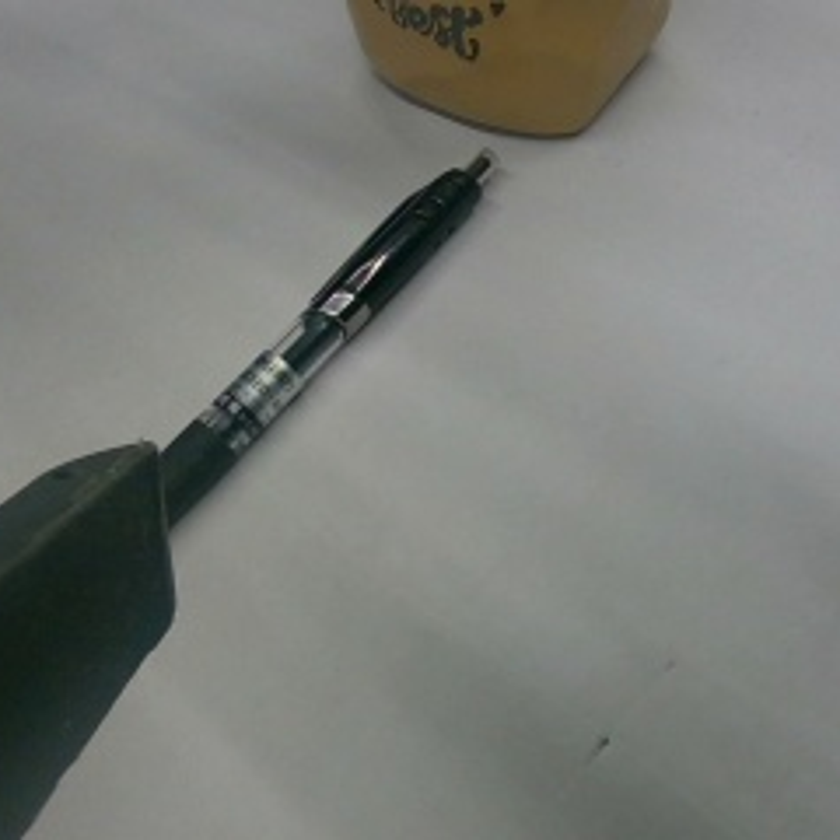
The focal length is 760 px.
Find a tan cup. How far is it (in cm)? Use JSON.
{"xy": [512, 61], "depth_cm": 17.8}
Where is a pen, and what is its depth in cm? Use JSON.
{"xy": [327, 306], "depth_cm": 17.1}
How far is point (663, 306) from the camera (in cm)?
17.0
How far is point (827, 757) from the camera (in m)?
0.12
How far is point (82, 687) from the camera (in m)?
0.07
